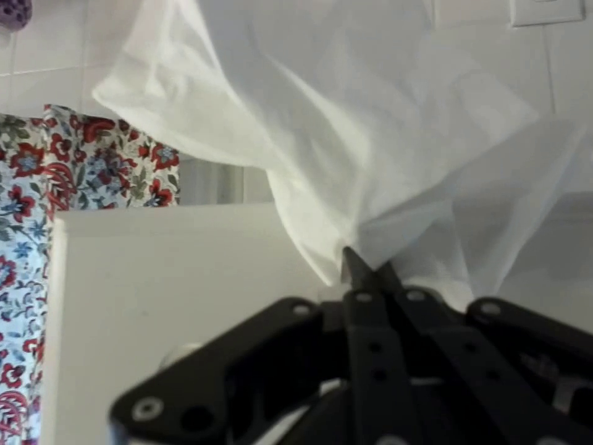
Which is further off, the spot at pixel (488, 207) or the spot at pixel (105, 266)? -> the spot at pixel (105, 266)
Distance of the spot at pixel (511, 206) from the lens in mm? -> 170 millimeters
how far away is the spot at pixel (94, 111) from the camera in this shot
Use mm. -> 592 millimeters
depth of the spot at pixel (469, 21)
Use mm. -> 516 millimeters
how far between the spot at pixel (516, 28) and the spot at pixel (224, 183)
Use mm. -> 367 millimeters
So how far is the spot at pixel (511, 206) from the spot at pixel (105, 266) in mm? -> 172 millimeters
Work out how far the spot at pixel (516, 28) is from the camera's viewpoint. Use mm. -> 505 millimeters
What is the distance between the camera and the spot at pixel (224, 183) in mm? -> 527 millimeters
